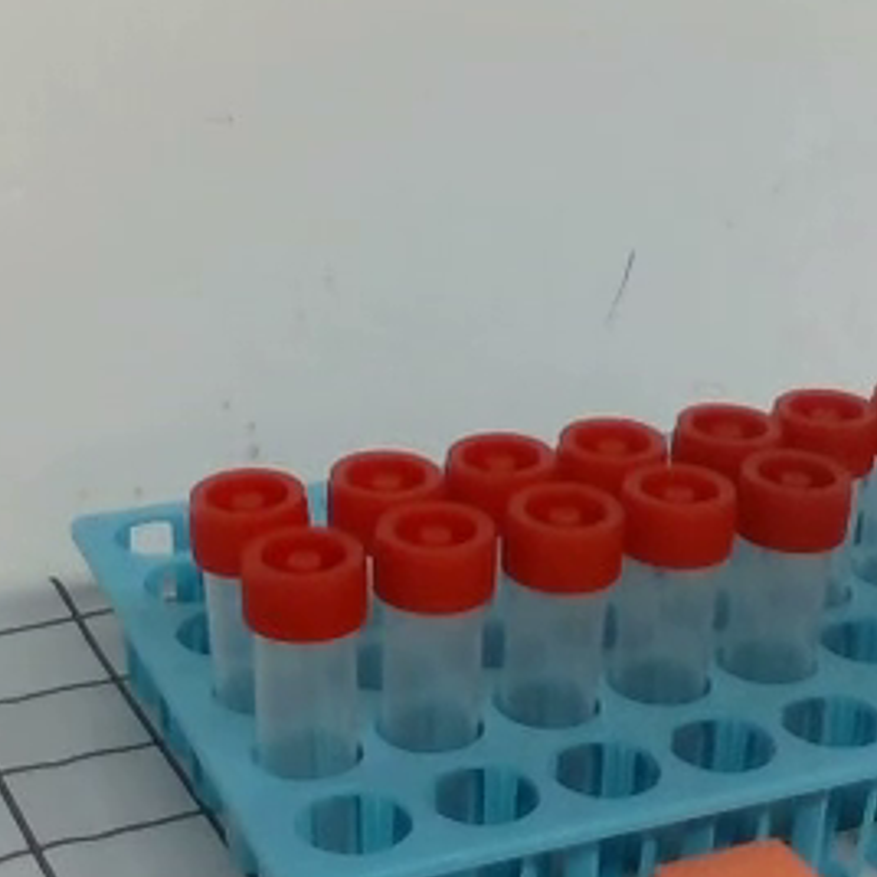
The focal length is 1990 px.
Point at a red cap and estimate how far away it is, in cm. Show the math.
Pixel: (237, 505)
Edges: (191, 521), (305, 521)
Apparent size = 305 − 191 = 114 px
Actual size ≈ 2.6 cm
Distance = focal length × actual size / apparent size = 1990 × 2.6 / 114 = 45.4 cm
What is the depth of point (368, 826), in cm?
44.4
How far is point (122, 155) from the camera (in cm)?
58.8
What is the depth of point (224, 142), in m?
0.602
